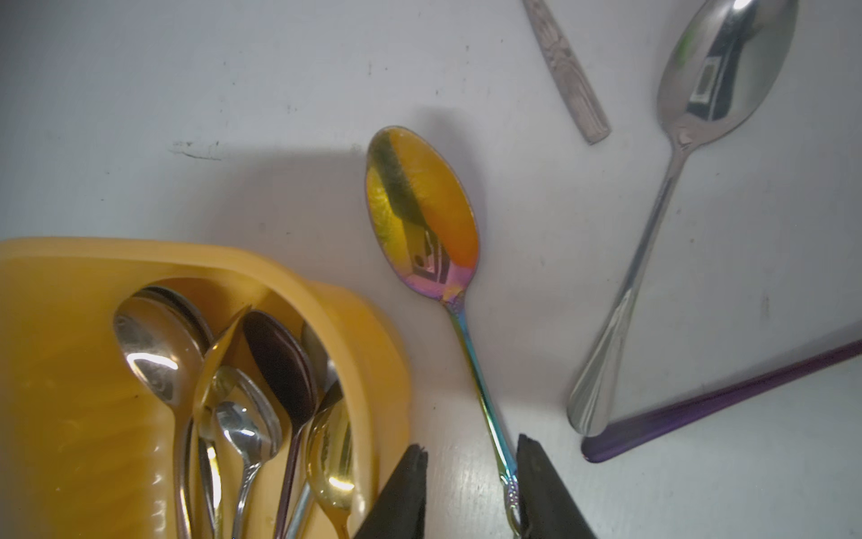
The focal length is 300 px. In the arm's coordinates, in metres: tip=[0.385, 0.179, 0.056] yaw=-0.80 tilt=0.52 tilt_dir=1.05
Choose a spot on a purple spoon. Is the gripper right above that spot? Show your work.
Purple spoon: pixel (639, 429)
Where the gripper would land: (471, 403)
Offset right in the picture ≈ 0.071 m
Offset up in the picture ≈ -0.006 m
Picture right, in the arm's axes = (cos(yaw), sin(yaw)) = (cos(-0.80), sin(-0.80)) = (0.697, -0.717)
Picture up, in the arm's axes = (-sin(yaw), cos(yaw)) = (0.717, 0.697)
Move = offset right * picture right + offset up * picture up = 0.071 * (0.697, -0.717) + (-0.006) * (0.717, 0.697) = (0.045, -0.055) m
Goal = tip + move = (0.385, 0.179) + (0.045, -0.055) = (0.430, 0.124) m
Length of the move = sqrt(0.045^2 + (-0.055)^2) = 0.071 m
Lined up (within 0.02 m)? 0.071 >= 0.02, so no
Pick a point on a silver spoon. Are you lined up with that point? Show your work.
Silver spoon: pixel (725, 62)
Where the gripper would land: (471, 403)
Offset right in the picture ≈ 0.097 m
Offset up in the picture ≈ 0.130 m
Picture right, in the arm's axes = (cos(yaw), sin(yaw)) = (cos(-0.80), sin(-0.80)) = (0.697, -0.717)
Picture up, in the arm's axes = (-sin(yaw), cos(yaw)) = (0.717, 0.697)
Move = offset right * picture right + offset up * picture up = 0.097 * (0.697, -0.717) + 0.130 * (0.717, 0.697) = (0.161, 0.021) m
Goal = tip + move = (0.385, 0.179) + (0.161, 0.021) = (0.546, 0.200) m
Length of the move = sqrt(0.161^2 + 0.021^2) = 0.162 m
Lined up (within 0.02 m)? 0.162 >= 0.02, so no
